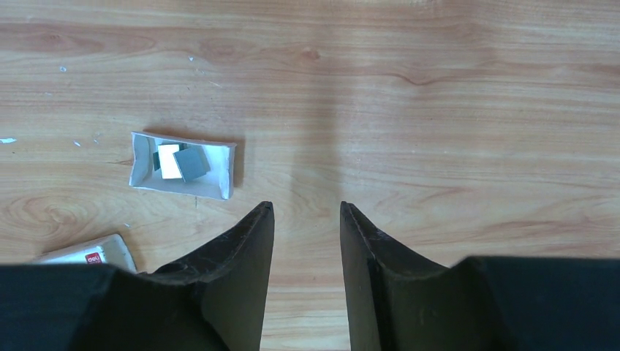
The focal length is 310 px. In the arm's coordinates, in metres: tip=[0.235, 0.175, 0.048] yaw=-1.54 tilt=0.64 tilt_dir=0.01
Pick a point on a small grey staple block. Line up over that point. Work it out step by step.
Small grey staple block: pixel (192, 164)
Spot straight below the gripper: (296, 189)
Error right in the picture ≈ -0.057 m
Error up in the picture ≈ 0.018 m
Picture right, in the arm's axes = (cos(yaw), sin(yaw)) = (cos(-1.54), sin(-1.54)) = (0.031, -1.000)
Picture up, in the arm's axes = (-sin(yaw), cos(yaw)) = (1.000, 0.031)
Move = error right × picture right + error up × picture up = -0.057 × (0.031, -1.000) + 0.018 × (1.000, 0.031) = (0.016, 0.058) m
Goal = tip + move = (0.235, 0.175) + (0.016, 0.058) = (0.251, 0.233) m
Length of the move = √(0.016² + 0.058²) = 0.060 m
Lined up before the move (within 0.02 m)? 0.060 ≥ 0.02, so no
